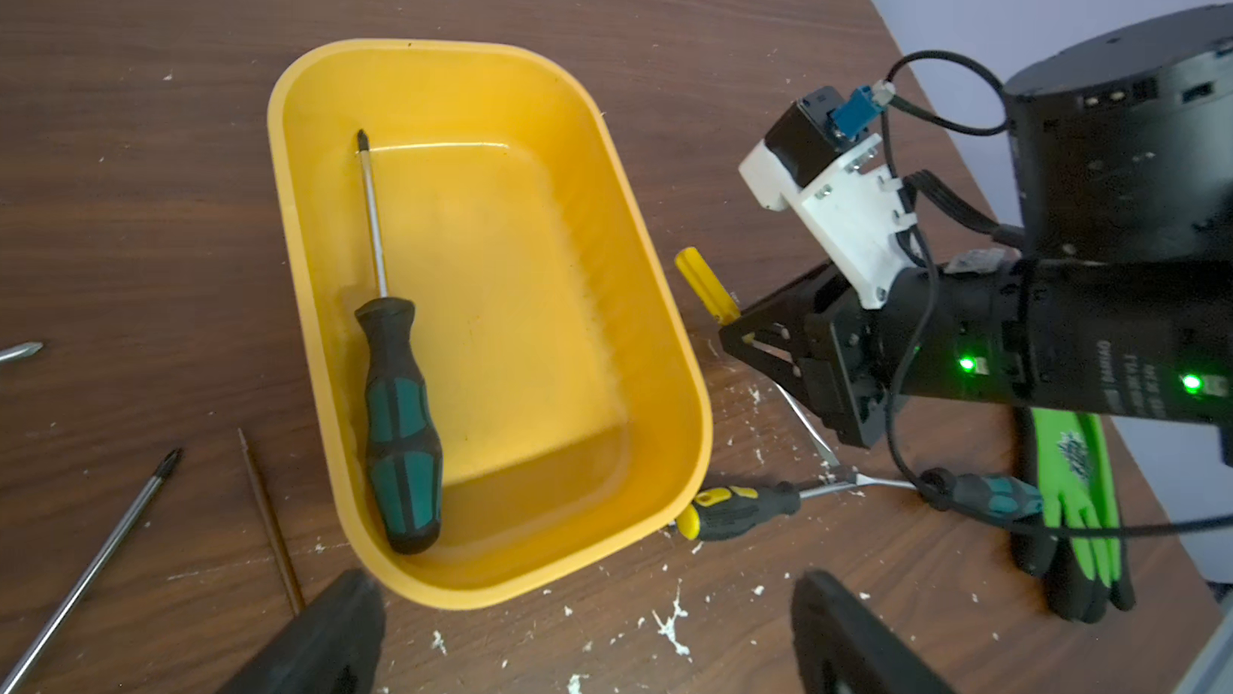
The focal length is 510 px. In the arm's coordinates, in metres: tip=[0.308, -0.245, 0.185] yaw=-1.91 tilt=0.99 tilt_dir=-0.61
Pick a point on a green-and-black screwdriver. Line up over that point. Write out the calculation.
Green-and-black screwdriver: at (397, 395)
Where the gripper would land: (461, 570)
Offset right in the image ≈ -0.032 m
Offset up in the image ≈ 0.065 m
Image right, in the arm's axes = (cos(yaw), sin(yaw)) = (cos(-1.91), sin(-1.91)) = (-0.333, -0.943)
Image up, in the arm's axes = (-sin(yaw), cos(yaw)) = (0.943, -0.333)
Move = offset right × image right + offset up × image up = -0.032 × (-0.333, -0.943) + 0.065 × (0.943, -0.333) = (0.072, 0.009) m
New position = tip + move = (0.308, -0.245) + (0.072, 0.009) = (0.380, -0.236) m
Length of the move = √(0.072² + 0.009²) = 0.073 m
Lined up already (within 0.02 m)? 0.073 ≥ 0.02, so no
